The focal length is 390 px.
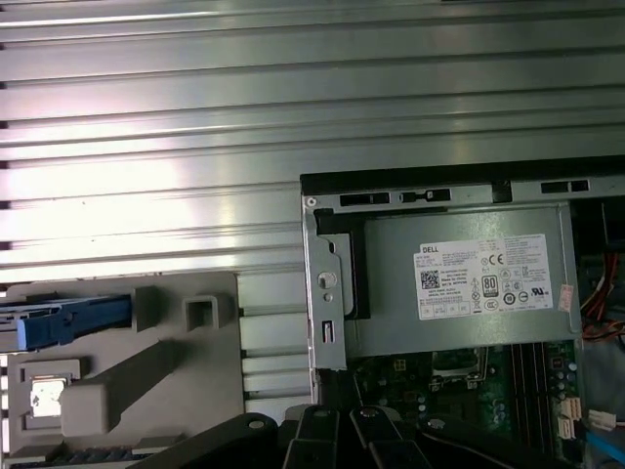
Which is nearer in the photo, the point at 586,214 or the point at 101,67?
the point at 586,214

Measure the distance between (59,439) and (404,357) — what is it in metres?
0.326

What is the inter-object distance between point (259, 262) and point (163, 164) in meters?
0.134

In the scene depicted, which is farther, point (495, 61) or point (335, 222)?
point (495, 61)

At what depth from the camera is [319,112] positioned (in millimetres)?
382

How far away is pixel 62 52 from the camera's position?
380 millimetres

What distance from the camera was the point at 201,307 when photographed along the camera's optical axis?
346 millimetres

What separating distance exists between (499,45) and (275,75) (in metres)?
0.230

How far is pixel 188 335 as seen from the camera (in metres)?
0.363

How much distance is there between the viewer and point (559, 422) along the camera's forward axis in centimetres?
35.2

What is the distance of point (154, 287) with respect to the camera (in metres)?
0.362

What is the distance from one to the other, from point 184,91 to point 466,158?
11.36 inches

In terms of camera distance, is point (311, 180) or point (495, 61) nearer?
point (311, 180)

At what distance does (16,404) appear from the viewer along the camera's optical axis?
35.2cm

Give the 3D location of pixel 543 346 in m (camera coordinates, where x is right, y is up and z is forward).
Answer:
(0.213, -0.099, 0.353)

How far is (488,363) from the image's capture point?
35.6 centimetres

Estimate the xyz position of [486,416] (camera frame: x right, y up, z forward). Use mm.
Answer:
(160, -163, 352)

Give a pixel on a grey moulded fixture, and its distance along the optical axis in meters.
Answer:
(167,371), 0.347 meters

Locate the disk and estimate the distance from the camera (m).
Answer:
(67, 320), 0.241 m
